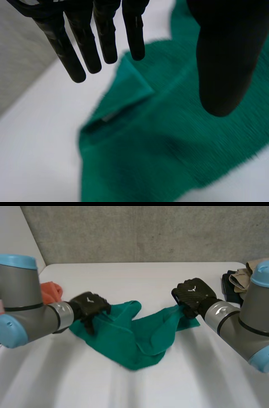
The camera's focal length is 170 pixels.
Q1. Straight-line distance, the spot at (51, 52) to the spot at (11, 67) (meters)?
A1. About 0.140 m.

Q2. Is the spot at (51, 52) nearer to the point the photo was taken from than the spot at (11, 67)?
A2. No.

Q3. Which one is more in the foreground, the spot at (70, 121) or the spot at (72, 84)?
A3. The spot at (70, 121).

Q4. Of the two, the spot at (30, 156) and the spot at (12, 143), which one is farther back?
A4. The spot at (12, 143).

